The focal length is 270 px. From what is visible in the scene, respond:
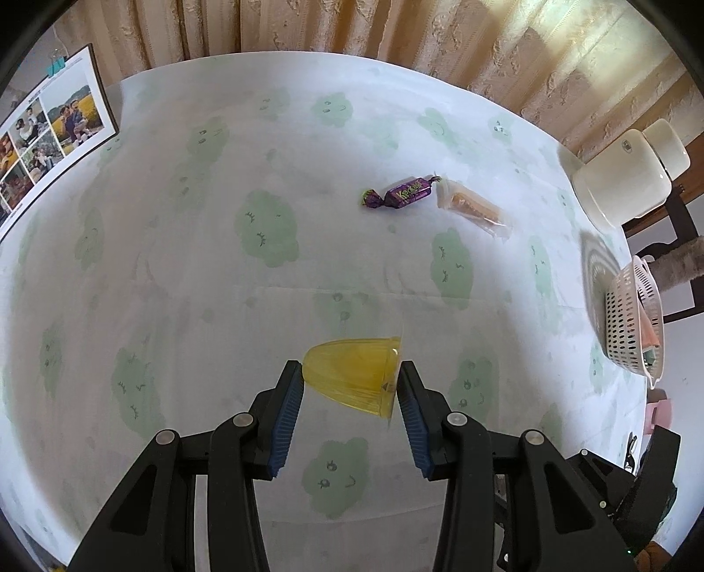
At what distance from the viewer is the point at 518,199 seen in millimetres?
260

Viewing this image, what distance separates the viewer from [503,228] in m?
0.241

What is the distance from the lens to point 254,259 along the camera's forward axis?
18.5 cm

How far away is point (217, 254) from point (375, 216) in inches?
5.02

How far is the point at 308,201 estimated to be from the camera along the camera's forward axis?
205 mm

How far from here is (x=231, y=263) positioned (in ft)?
0.595

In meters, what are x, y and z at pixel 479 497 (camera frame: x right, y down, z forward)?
(0.030, 0.046, 0.044)

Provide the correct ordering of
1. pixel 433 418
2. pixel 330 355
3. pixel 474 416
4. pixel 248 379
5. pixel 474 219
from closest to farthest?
pixel 433 418 → pixel 330 355 → pixel 248 379 → pixel 474 416 → pixel 474 219

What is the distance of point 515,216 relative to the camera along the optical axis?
0.251 m

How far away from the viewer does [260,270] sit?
18.5cm

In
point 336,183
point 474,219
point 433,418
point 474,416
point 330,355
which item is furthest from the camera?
point 474,219

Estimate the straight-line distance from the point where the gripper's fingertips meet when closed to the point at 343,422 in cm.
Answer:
6.2

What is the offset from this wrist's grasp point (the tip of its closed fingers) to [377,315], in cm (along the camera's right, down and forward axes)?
(1.9, -2.3, 6.2)

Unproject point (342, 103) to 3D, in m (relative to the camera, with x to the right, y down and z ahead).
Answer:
(-0.009, -0.217, 0.244)

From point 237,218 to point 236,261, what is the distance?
1.41 inches

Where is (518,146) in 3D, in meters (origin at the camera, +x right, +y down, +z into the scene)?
(0.244, -0.221, 0.293)

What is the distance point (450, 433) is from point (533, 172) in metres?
0.381

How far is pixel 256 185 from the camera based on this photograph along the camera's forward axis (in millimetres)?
201

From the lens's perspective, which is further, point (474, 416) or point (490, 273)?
point (490, 273)

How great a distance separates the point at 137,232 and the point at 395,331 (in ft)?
0.743

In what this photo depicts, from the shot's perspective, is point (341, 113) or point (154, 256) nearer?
point (154, 256)

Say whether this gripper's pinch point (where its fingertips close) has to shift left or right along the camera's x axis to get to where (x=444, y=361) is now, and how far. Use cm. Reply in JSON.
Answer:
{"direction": "right", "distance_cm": 7.1}

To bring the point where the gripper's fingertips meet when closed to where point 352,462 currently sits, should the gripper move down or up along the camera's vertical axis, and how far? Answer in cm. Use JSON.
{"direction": "down", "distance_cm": 7.8}

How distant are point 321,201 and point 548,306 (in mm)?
247

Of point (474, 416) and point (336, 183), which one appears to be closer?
point (474, 416)

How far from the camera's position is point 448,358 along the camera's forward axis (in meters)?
0.195

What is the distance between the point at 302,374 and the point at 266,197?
5.94 inches
